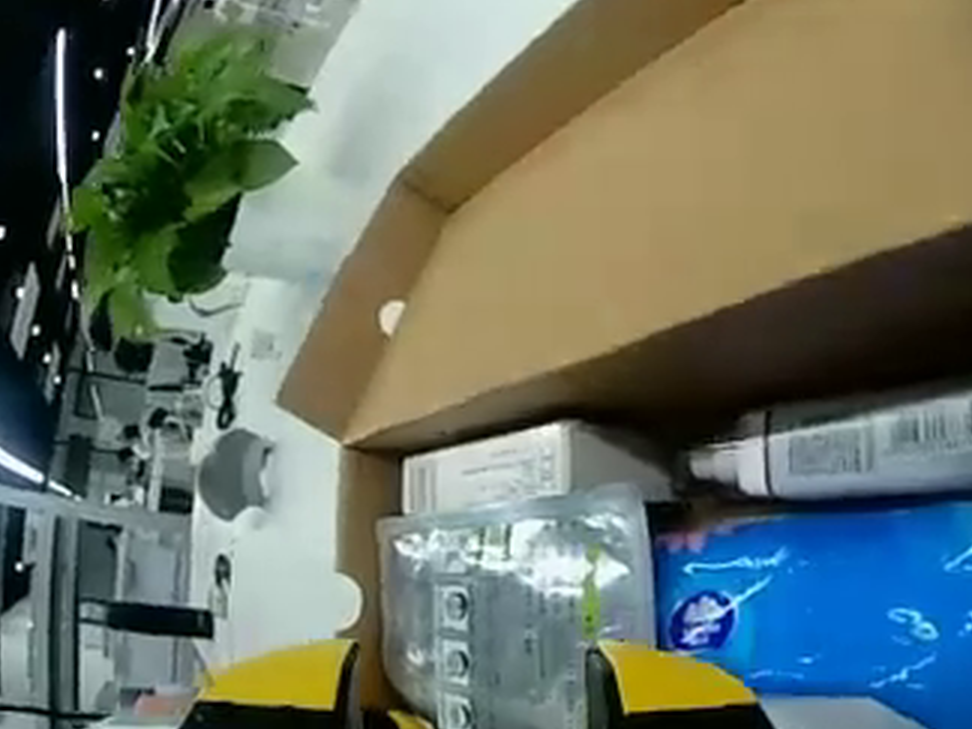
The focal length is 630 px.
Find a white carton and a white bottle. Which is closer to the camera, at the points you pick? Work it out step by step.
White carton: at (499, 463), depth ≈ 22.6 cm
White bottle: at (886, 436), depth ≈ 13.3 cm
Comparison: 13.3 < 22.6
Answer: white bottle
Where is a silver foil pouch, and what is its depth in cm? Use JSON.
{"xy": [514, 607], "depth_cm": 19.9}
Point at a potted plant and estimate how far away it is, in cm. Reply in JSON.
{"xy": [169, 172], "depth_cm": 58.2}
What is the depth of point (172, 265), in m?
0.57
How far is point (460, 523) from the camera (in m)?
0.24
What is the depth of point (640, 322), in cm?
14.7
